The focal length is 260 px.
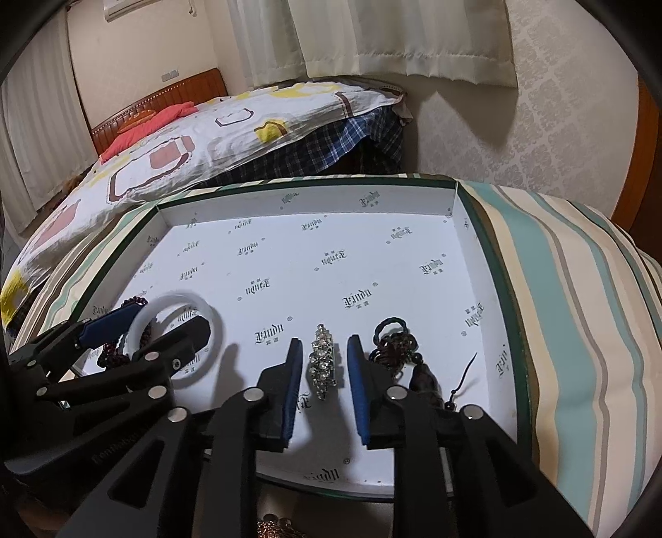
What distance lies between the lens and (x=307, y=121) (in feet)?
1.862

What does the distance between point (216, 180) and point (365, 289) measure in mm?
526

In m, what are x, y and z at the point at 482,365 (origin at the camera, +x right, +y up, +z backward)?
(0.088, -0.045, -0.115)

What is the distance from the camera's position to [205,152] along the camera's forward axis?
51.3 centimetres

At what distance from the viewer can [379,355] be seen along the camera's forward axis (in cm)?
12.5

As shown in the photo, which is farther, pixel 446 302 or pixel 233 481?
pixel 446 302

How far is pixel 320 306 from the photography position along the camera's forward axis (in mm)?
161

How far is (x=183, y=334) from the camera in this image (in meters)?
0.115

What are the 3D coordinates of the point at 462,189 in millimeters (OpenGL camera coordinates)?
(112, 76, -172)

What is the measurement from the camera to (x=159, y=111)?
5.159ft

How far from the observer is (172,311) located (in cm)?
17.4

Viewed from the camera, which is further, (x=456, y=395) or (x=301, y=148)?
(x=301, y=148)

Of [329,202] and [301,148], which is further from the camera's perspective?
[301,148]

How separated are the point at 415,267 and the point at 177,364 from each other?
15.8 centimetres

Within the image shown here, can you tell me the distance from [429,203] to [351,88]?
73.4cm

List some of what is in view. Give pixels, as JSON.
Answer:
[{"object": "rhinestone bracelet", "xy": [325, 360]}, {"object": "dark knotted cord ornament", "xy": [393, 345]}]

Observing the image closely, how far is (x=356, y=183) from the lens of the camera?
201 mm

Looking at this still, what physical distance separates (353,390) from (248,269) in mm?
137
